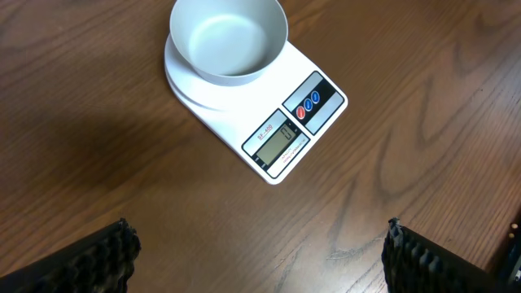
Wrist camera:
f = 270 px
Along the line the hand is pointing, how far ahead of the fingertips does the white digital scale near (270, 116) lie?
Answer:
0.230 metres.
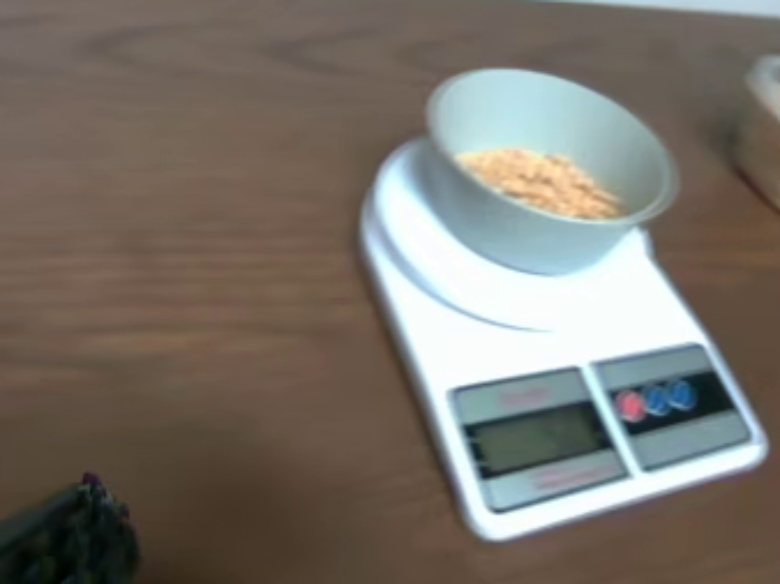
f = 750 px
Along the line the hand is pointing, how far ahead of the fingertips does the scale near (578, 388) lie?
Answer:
0.208 metres.
